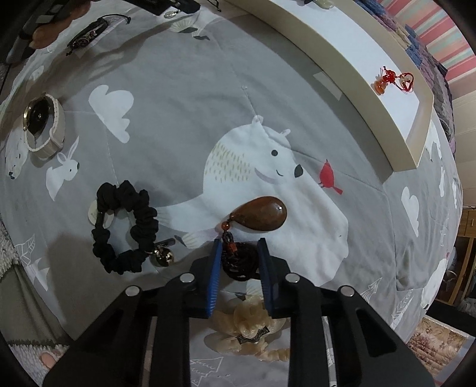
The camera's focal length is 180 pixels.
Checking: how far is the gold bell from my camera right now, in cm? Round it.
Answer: 11
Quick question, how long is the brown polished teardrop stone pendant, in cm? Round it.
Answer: 4
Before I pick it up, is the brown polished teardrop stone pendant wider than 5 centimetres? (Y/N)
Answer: N.
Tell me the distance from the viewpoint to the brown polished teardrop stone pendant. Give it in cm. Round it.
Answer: 12
